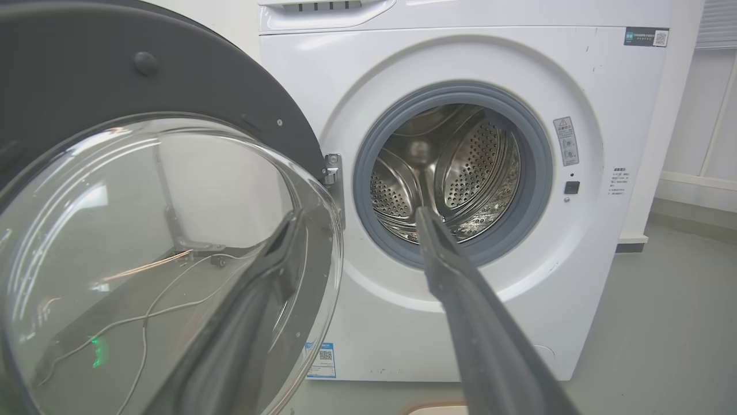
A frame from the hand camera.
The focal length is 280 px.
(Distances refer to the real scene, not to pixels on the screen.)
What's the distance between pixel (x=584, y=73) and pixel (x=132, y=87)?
roughly 54.5 centimetres
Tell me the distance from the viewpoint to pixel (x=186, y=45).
roughly 23.6 centimetres
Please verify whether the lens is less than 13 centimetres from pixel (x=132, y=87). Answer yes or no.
no
